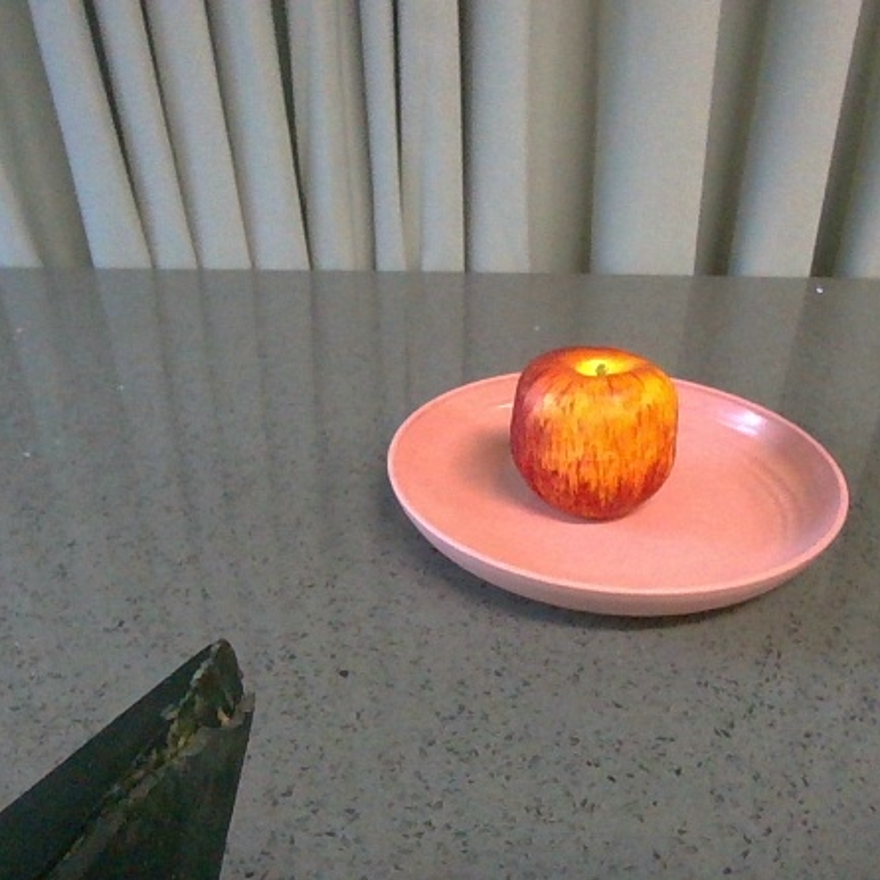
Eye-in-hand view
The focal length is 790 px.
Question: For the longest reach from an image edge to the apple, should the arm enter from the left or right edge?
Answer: left

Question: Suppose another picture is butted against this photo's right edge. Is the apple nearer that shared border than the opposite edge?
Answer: yes

